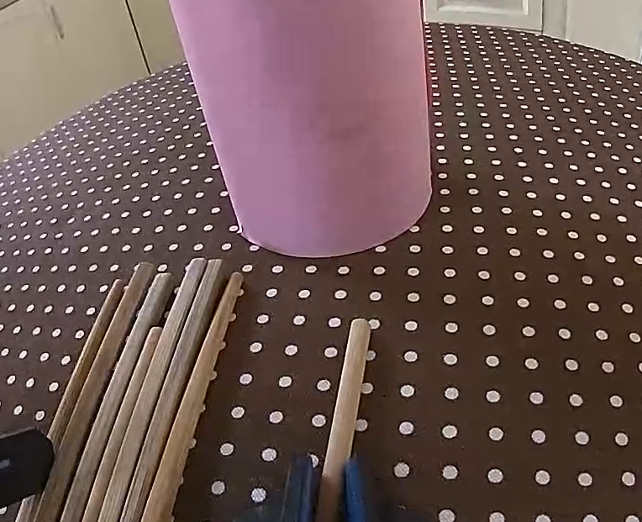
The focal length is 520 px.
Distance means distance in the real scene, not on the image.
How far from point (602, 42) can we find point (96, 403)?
69.81 inches

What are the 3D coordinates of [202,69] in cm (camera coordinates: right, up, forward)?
(-3.7, 6.1, 15.4)

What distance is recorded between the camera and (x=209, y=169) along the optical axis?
243 millimetres

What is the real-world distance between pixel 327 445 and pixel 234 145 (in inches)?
3.95

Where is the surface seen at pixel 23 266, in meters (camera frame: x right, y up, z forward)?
(-0.139, 0.002, 0.216)

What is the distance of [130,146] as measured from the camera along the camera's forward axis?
284 millimetres

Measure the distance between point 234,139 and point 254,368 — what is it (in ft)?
0.24

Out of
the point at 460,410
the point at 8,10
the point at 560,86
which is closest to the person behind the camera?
the point at 460,410

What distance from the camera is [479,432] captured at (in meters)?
0.12

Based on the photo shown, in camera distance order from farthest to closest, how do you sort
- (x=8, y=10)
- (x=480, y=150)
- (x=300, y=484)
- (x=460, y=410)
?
1. (x=8, y=10)
2. (x=480, y=150)
3. (x=460, y=410)
4. (x=300, y=484)

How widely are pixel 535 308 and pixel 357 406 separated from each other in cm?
6.5

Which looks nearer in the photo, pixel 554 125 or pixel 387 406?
pixel 387 406

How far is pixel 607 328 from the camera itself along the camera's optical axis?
143 mm

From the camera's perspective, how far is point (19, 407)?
0.15 metres

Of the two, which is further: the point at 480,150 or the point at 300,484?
the point at 480,150

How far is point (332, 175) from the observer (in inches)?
6.44

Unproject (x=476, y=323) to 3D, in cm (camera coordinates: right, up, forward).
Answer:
(4.7, -1.8, 15.2)

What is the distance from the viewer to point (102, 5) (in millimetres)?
1728

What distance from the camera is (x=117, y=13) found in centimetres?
181.9

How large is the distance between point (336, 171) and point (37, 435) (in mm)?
118

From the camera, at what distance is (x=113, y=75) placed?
187.6 centimetres

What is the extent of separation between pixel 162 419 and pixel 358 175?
0.311 ft
